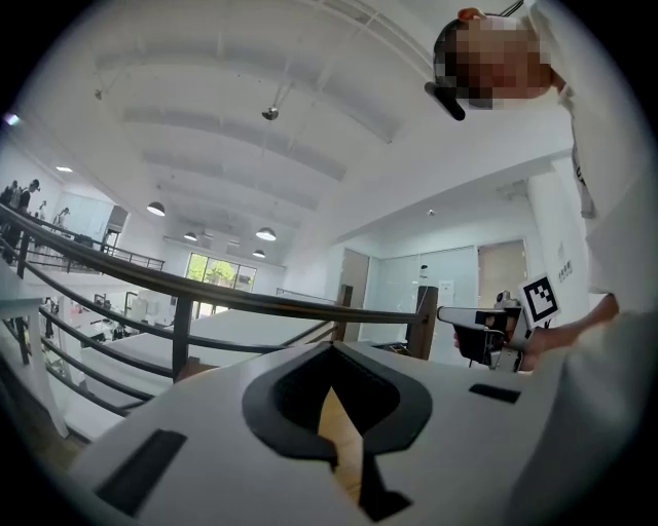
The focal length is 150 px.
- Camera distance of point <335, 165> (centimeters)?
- I'd say 309 centimeters.
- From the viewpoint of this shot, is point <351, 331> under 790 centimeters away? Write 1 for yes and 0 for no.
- 1
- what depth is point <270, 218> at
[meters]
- Depth: 5.16 meters.
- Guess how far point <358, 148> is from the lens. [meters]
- Around 2.56 meters.
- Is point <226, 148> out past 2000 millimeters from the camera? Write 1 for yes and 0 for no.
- 1
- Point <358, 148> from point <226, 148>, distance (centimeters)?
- That's roughly 291 centimeters.
